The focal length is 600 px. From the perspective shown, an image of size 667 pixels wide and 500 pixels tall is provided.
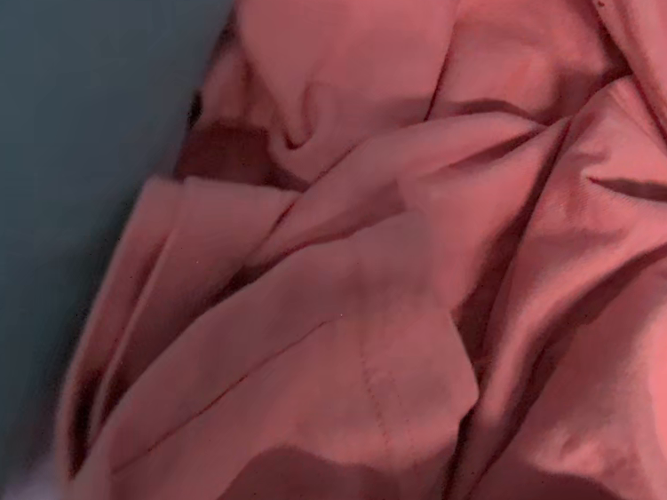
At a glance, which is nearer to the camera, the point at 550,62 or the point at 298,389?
the point at 298,389

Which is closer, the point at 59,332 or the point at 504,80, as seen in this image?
the point at 59,332

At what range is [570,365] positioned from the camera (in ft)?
0.540

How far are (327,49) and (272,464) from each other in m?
0.102

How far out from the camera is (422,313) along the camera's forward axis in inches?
6.05

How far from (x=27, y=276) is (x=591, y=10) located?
179mm

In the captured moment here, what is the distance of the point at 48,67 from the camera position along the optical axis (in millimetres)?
120

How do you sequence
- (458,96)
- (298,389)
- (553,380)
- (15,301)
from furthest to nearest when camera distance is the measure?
(458,96), (553,380), (298,389), (15,301)

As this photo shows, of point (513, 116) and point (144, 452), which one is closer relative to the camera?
point (144, 452)

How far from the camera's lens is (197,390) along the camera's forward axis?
0.137 m

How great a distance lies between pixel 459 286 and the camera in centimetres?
18.1

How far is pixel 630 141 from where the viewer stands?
7.09 inches

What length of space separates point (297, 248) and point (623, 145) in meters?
0.110

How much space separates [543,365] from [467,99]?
83 mm

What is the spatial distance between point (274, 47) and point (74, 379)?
0.286 feet

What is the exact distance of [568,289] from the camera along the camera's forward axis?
0.561 feet

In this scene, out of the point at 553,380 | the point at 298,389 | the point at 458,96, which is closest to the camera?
the point at 298,389

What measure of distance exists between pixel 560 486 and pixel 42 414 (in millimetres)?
123

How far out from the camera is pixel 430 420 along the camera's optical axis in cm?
15.3

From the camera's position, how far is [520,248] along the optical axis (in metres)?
0.181

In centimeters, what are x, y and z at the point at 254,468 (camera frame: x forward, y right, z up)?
(14.0, -1.5, -4.5)

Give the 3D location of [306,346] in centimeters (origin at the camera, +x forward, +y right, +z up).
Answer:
(14.5, -0.5, -2.1)

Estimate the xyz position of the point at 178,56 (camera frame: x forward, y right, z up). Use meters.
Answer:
(0.134, -0.030, 0.038)
